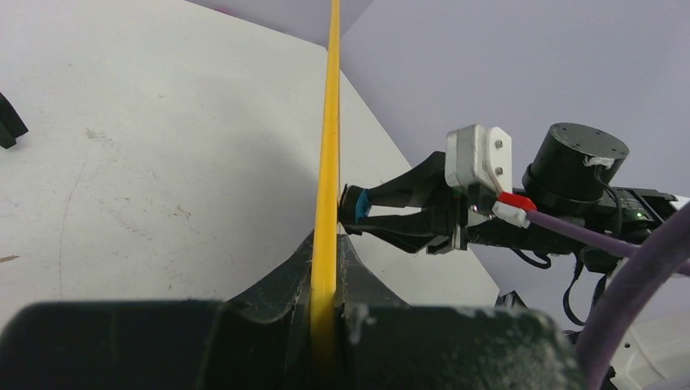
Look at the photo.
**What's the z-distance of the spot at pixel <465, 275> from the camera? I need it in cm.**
67.6 cm

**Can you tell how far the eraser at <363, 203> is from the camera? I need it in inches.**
13.8 in

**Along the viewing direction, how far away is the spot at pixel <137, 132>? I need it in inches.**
13.3 in

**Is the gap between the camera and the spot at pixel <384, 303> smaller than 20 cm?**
yes

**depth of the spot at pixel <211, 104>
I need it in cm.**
44.0 cm

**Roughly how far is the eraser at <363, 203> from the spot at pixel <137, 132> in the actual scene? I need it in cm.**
23.0 cm

